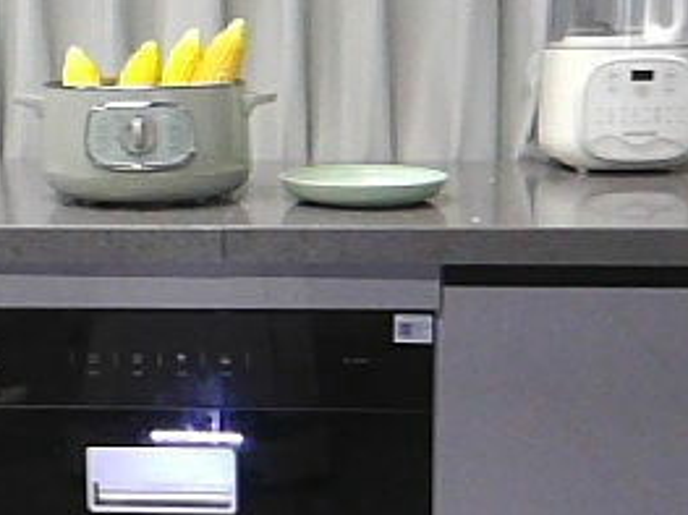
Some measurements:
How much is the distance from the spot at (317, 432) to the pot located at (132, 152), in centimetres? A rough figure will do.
I'd say 37 cm.

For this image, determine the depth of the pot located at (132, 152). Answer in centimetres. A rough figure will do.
Around 142 cm.

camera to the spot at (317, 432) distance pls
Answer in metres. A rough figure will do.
Estimated at 1.41 m.

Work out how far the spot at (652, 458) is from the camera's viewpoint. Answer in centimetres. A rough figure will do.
The camera is 141 cm from the spot at (652, 458).

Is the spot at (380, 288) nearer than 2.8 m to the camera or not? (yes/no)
yes

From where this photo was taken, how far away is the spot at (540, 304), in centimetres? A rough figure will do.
About 137 cm from the camera.

